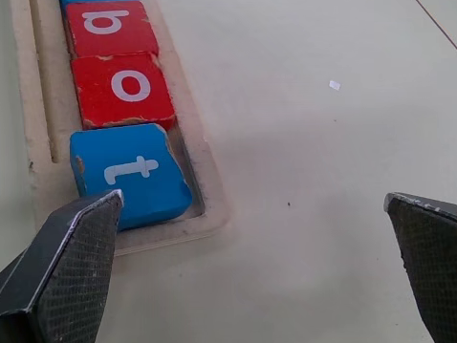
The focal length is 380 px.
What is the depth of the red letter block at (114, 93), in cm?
13.2
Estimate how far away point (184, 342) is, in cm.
10.2
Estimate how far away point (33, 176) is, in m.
0.11
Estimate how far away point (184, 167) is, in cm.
13.0
